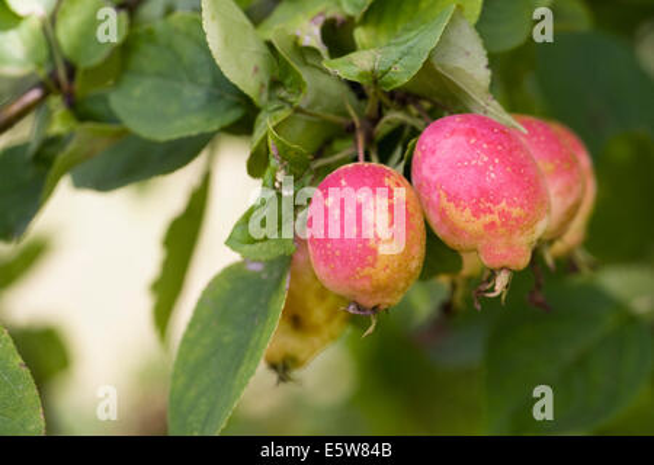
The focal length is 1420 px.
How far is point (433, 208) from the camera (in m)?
0.334
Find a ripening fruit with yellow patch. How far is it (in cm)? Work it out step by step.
Pixel: (481, 191)
Edges: (441, 118), (523, 268)
Span in pixels = √((523 − 441)² + (268 − 118)²) = 171 px
True span ≈ 4.0 cm
Distance from the camera = focal length × true span ÷ span in pixels = 1420 × 4.0 ÷ 171 = 33.2 cm
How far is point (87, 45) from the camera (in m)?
0.409
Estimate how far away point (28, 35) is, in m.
0.409
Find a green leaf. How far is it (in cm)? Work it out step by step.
Pixel: (225, 345)
Edges: (182, 433), (266, 262)
Span in pixels = √((266 − 182)² + (433 − 262)²) = 191 px
True span ≈ 5.1 cm
Distance from the camera = focal length × true span ÷ span in pixels = 1420 × 5.1 ÷ 191 = 37.9 cm
